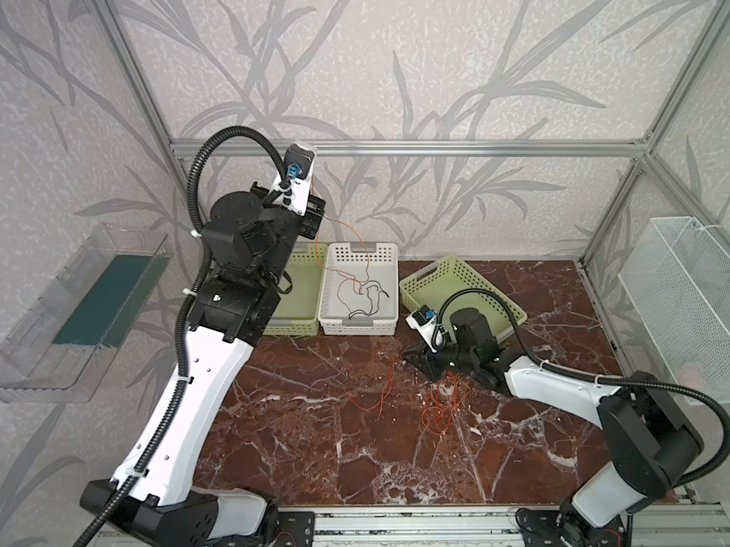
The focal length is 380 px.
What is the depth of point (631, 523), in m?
0.74
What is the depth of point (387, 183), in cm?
107.7
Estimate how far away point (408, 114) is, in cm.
92.9
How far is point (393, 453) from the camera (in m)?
0.86
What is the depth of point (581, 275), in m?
1.23
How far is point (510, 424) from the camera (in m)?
0.90
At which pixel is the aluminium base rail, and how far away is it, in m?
(660, 533), 0.765 m
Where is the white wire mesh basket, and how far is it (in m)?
(728, 344), 0.624 m
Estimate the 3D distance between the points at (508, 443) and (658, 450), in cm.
43.7
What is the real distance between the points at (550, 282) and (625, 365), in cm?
30.4
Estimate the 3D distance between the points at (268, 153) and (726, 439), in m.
0.63
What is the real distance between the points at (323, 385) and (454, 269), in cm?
51.6
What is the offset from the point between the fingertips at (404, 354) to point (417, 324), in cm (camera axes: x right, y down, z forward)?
2.3, -7.4, -8.4
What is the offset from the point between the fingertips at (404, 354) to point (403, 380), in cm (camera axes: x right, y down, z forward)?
0.3, 8.2, 9.5
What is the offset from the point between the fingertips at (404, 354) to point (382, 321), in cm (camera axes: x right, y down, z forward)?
-5.1, -6.4, 12.2
